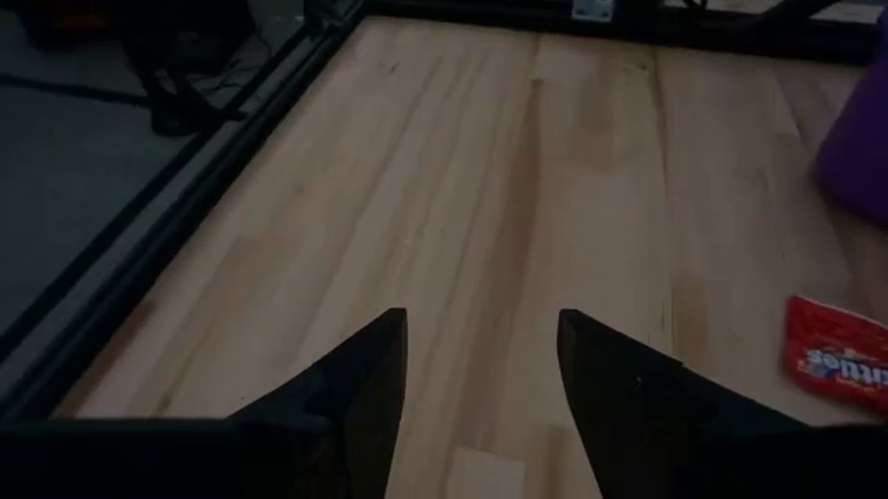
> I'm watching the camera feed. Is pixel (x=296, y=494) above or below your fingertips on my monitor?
below
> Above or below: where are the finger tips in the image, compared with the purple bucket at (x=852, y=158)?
below
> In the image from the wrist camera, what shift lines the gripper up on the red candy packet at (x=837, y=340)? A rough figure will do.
25 cm to the right, 10 cm down
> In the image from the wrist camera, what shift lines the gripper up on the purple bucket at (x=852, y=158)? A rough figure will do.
32 cm to the right, 1 cm up
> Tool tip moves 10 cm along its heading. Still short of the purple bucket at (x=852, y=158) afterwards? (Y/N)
Y
